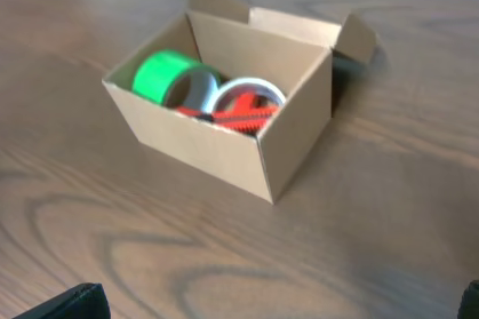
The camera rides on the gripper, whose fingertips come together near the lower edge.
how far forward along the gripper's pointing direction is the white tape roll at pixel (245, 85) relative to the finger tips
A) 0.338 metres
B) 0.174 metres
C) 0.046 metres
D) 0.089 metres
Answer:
A
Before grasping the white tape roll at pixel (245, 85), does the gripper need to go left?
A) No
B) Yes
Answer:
B
